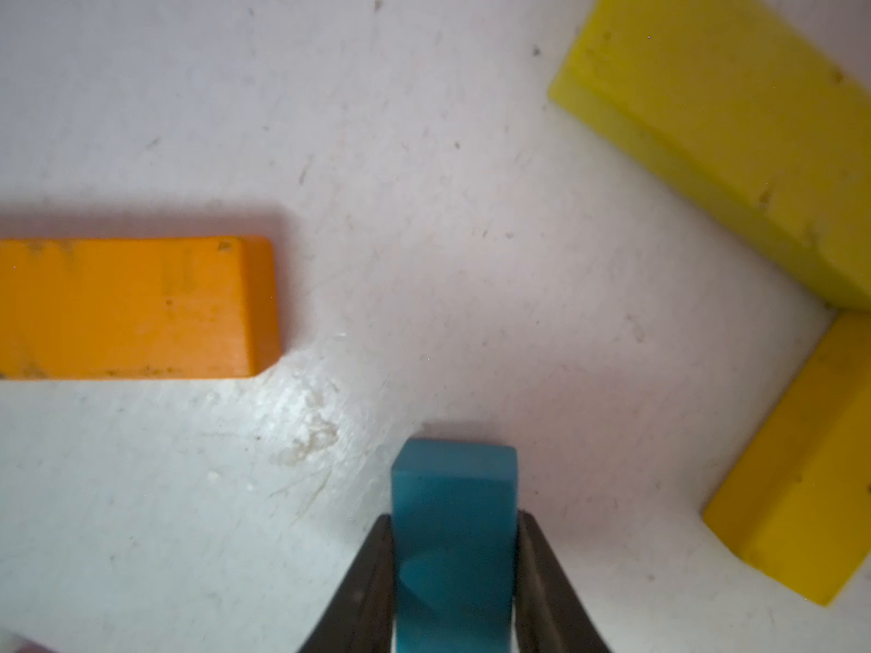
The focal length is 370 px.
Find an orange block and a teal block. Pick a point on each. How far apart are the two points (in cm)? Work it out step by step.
Orange block: pixel (67, 309), depth ≈ 7.5 cm
Teal block: pixel (455, 484), depth ≈ 7.9 cm
Difference across the image ≈ 8.7 cm
Depth difference = 7.9 − 7.5 = 0.4 cm
Straight-line distance = √(difference across the image² + depth difference²) = √(8.7² + 0.4²) = 8.7 cm
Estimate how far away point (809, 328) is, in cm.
9.4
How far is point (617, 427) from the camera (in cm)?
9.9
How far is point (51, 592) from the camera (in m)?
0.101
